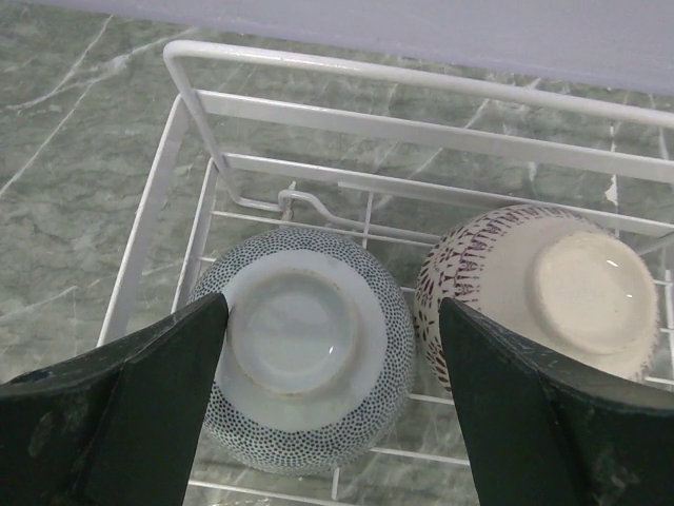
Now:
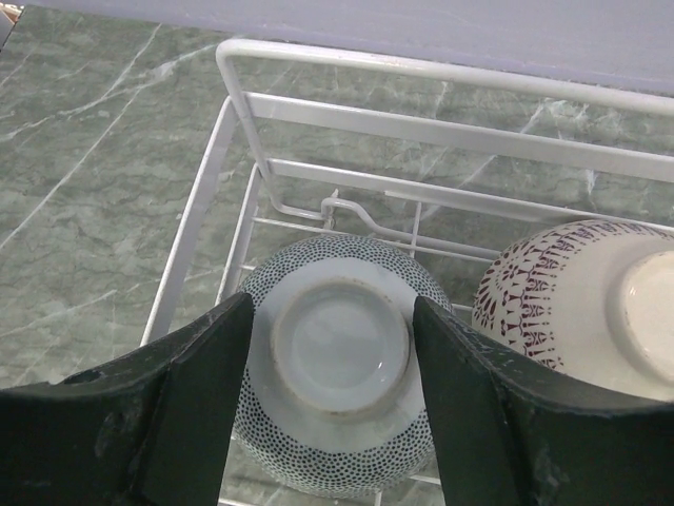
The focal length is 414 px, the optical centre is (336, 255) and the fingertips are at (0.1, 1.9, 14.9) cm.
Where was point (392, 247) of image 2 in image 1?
[343, 237]
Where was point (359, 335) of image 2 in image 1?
[312, 321]
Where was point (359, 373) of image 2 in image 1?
[313, 356]
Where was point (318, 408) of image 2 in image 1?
[275, 391]
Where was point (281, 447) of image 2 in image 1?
[243, 430]
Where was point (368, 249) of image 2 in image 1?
[318, 240]
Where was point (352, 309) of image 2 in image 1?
[305, 297]
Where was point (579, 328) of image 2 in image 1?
[503, 303]
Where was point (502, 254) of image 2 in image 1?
[442, 238]
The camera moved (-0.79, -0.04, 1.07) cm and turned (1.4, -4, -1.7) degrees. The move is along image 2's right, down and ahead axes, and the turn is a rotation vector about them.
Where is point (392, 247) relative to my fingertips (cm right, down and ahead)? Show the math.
Same point in image 1: (343, 237)
Lens distortion: small
Without the rotation = (343, 237) rotated by (-1.4, 4, 1.7) degrees = (372, 248)
Shift in x = 372 - 392 = -20 px
Pixels from centre = 372 - 336 = 36 px
Depth = (focal length · move right - pixels from centre · move ahead) / shift = (414 · (-0.79) - 36 · 1.07) / (-20) = (-327.06 - 38.52) / (-20) = -365.58 / (-20) = 18.3 cm
Right of the camera = (x - centre x) · depth / focal length = (392 - 336) · 18.3 / 414 = 2.5 cm
Down from the camera = (y - centre y) · depth / focal length = (247 - 255) · 18.3 / 414 = -0.4 cm
Offset = (right, down, depth) - fingertips = (2.5, -0.4, 18.3) - (0.1, 1.9, 14.9) = (2.4, -2.3, 3.4) cm
Would the fingertips close on that exact spot? no
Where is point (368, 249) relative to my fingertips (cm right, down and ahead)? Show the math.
Same point in image 1: (318, 240)
Lens distortion: small
Without the rotation = (318, 240) rotated by (-1.4, 4, 1.7) degrees = (347, 250)
Shift in x = 347 - 368 = -21 px
Pixels from centre = 347 - 336 = 11 px
Depth = (focal length · move right - pixels from centre · move ahead) / shift = (414 · (-0.79) - 11 · 1.07) / (-21) = (-327.06 - 11.77) / (-21) = -338.83 / (-21) = 16.1 cm
Right of the camera = (x - centre x) · depth / focal length = (368 - 336) · 16.1 / 414 = 1.2 cm
Down from the camera = (y - centre y) · depth / focal length = (249 - 255) · 16.1 / 414 = -0.2 cm
Offset = (right, down, depth) - fingertips = (1.2, -0.2, 16.1) - (0.1, 1.9, 14.9) = (1.1, -2.1, 1.2) cm
Would the fingertips close on that exact spot? no
